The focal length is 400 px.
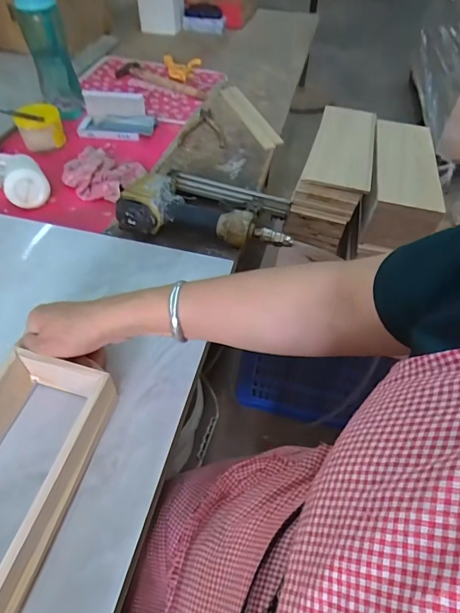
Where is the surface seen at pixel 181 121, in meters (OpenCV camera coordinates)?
(-0.106, -0.405, 0.877)

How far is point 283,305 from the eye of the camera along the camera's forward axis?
0.334m

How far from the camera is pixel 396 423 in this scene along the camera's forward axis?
19.0 cm

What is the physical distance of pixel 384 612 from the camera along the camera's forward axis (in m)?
0.140

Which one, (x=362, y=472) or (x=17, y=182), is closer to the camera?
(x=362, y=472)

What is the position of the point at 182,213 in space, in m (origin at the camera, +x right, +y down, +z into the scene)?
(-0.070, -0.138, 0.594)

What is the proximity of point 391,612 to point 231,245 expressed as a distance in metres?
0.505

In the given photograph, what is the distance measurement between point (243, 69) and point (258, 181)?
1.644 ft

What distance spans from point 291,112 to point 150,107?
184.9 centimetres

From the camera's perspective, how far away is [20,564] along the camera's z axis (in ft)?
1.059

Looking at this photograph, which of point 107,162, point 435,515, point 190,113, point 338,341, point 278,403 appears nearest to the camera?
point 435,515

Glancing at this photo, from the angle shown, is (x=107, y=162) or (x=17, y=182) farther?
(x=107, y=162)

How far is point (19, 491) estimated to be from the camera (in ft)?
1.208

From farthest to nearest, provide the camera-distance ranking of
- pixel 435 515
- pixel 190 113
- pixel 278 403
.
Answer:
pixel 278 403 → pixel 190 113 → pixel 435 515

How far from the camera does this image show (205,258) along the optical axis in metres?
0.573

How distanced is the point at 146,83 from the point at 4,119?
0.365 m

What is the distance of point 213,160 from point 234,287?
1.579 ft

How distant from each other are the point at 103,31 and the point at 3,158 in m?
0.692

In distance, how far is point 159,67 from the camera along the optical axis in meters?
1.017

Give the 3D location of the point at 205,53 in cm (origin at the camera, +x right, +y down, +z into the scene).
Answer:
(-7.8, -79.0, 125.1)

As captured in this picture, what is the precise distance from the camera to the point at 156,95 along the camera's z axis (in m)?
0.949

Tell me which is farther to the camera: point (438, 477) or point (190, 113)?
point (190, 113)

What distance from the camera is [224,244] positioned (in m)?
0.602
